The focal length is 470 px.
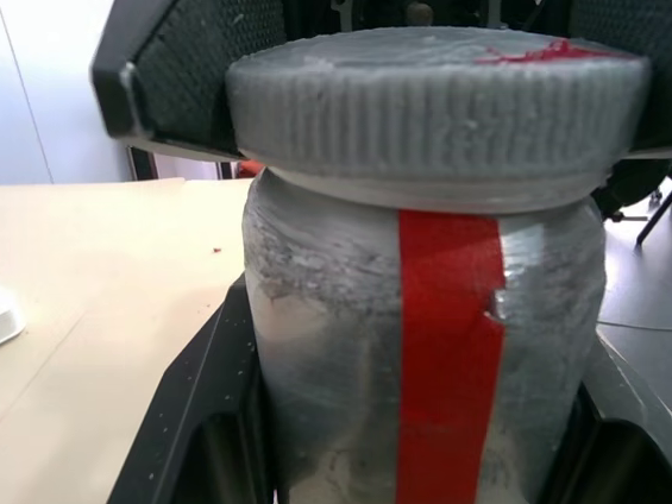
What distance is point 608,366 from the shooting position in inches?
2.52

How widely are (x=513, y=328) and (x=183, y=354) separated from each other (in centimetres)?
4.4

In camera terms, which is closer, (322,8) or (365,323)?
(365,323)

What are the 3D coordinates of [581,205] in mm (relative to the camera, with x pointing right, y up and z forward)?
(31, 6, 58)

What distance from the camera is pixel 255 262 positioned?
6.1 cm

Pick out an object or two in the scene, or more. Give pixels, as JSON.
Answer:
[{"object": "ribbed grey lid", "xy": [435, 117]}, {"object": "jar", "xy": [424, 375]}]

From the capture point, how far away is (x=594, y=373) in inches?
2.47

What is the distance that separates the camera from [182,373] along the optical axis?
64 millimetres

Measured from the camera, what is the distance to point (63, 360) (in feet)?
1.122

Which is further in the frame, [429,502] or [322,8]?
[322,8]

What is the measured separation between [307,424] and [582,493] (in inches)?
1.48

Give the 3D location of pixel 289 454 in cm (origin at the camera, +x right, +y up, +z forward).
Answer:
(-0.6, -2.8, 6.6)

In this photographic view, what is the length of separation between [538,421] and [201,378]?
0.143 feet

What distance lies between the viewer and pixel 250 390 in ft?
0.200

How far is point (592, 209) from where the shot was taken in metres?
0.060

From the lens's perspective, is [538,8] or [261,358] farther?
[538,8]

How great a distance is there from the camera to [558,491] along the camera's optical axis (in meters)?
0.063

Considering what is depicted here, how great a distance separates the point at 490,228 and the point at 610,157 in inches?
0.68
